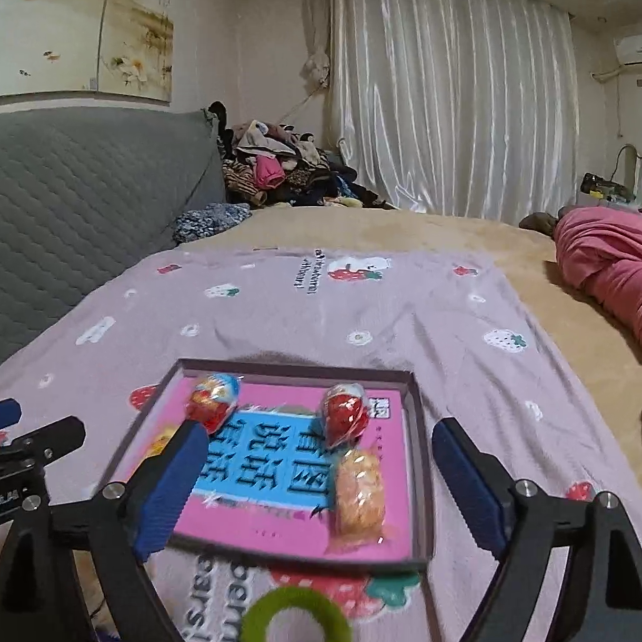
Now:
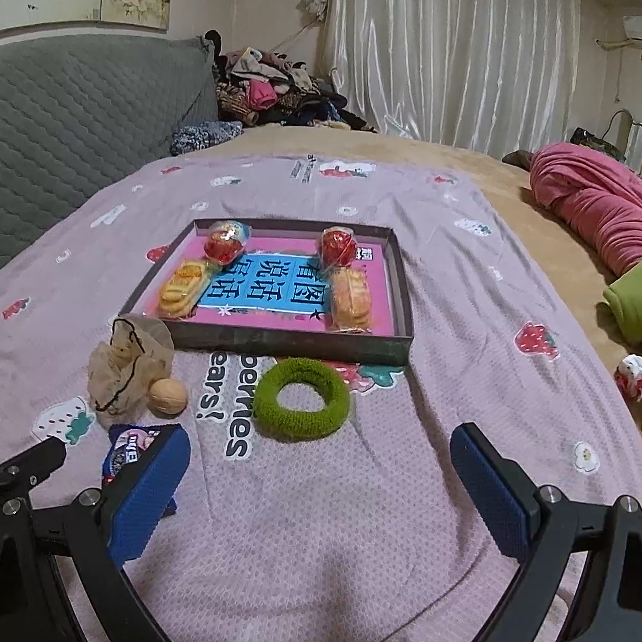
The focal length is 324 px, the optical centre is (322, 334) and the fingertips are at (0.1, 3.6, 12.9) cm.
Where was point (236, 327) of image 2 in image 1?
[219, 544]
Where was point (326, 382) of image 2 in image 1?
[326, 620]
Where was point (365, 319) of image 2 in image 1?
[377, 526]
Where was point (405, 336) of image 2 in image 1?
[425, 557]
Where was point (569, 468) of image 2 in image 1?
out of view
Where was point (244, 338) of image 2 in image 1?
[233, 548]
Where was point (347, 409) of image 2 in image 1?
out of view
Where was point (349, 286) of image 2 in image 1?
[358, 482]
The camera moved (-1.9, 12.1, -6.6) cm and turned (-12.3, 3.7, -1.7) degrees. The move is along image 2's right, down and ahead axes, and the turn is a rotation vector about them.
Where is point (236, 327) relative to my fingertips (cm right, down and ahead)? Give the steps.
In image 1: (219, 544)
Lens distortion: too large to triangulate
Estimated depth ≈ 29.4 cm
Right of the camera ≈ -8.0 cm
Down from the camera ≈ -0.6 cm
From the fingertips = (right, down, depth) − fingertips = (-8.0, -0.6, 29.4) − (0.1, 3.6, 12.9) = (-8.1, -4.2, 16.5) cm
Between the fingers? no
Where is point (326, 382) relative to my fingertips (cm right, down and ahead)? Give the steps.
In image 1: (326, 620)
Lens distortion: too large to triangulate
Estimated depth ≈ 26.7 cm
Right of the camera = (x − centre x) × depth / focal length = (326 − 322) × 26.7 / 324 = 0.3 cm
Down from the camera = (y − centre y) × depth / focal length = (382 − 334) × 26.7 / 324 = 4.0 cm
From the fingertips = (right, down, depth) − fingertips = (0.3, 4.0, 26.7) − (0.1, 3.6, 12.9) = (0.2, 0.4, 13.8) cm
Between the fingers? no
